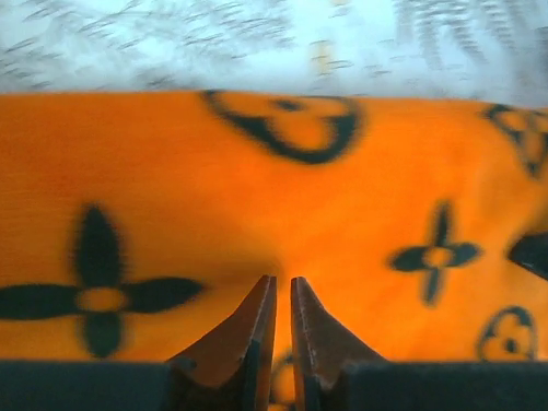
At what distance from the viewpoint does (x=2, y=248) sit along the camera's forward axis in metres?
0.116

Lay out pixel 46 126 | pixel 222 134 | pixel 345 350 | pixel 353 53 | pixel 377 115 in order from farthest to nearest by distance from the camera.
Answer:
1. pixel 353 53
2. pixel 377 115
3. pixel 222 134
4. pixel 46 126
5. pixel 345 350

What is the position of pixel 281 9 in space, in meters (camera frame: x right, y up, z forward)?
(0.004, 0.090, 0.200)

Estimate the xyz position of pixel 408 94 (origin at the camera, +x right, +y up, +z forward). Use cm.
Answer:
(7.4, 6.1, 23.4)

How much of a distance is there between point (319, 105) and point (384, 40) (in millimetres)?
89

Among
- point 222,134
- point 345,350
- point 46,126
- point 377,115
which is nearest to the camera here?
point 345,350

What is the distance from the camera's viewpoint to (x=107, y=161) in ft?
0.412

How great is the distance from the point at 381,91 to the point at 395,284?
0.339 ft

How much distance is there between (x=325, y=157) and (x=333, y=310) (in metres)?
0.062

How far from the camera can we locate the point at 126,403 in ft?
0.105

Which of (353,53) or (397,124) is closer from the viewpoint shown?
(397,124)

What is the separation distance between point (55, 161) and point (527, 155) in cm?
21.7

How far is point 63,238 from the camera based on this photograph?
12.1 centimetres

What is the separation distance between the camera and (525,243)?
0.725 feet

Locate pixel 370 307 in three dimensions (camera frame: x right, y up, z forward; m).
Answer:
(0.042, -0.044, 0.182)

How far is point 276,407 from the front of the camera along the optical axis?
0.161 meters

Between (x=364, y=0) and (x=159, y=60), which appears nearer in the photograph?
(x=159, y=60)

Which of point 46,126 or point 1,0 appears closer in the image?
point 46,126

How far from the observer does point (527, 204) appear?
22.1cm

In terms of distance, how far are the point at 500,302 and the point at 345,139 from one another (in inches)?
5.82

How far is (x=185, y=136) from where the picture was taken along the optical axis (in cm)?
13.7

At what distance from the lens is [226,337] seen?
3.54 inches

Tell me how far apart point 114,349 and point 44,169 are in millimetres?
58
